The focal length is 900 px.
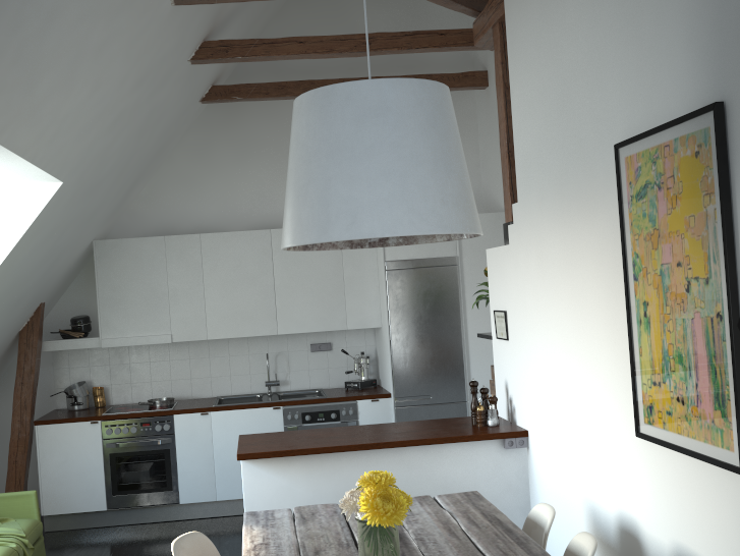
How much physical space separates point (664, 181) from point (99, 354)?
5.88 m

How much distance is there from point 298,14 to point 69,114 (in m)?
3.89

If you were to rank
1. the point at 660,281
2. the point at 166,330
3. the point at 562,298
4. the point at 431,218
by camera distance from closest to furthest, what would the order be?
the point at 431,218 → the point at 660,281 → the point at 562,298 → the point at 166,330

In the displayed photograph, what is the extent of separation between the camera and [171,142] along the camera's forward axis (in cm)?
776

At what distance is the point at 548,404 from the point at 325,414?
2.92 m

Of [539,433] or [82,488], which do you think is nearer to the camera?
[539,433]

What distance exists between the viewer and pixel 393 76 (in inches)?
310

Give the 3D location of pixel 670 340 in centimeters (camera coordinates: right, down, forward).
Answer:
(109, 23, 334)

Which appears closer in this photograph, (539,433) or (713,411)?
(713,411)

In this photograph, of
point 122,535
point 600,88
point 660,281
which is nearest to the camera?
point 660,281

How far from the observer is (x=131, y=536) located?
6912mm

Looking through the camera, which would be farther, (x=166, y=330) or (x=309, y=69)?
(x=309, y=69)

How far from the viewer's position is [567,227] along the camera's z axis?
14.4 feet

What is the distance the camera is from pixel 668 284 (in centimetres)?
333

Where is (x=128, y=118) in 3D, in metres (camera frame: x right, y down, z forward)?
(-1.60, -1.06, 5.94)

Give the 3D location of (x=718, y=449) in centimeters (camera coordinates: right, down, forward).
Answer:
(115, 57, 305)

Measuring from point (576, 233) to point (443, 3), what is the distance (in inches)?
80.0

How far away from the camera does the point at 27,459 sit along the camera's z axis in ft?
23.9

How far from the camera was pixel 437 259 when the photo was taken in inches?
297

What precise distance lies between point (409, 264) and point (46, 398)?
343 centimetres

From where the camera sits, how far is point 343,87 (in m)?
2.89

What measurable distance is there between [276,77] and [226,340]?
242 centimetres

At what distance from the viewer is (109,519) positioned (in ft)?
23.8
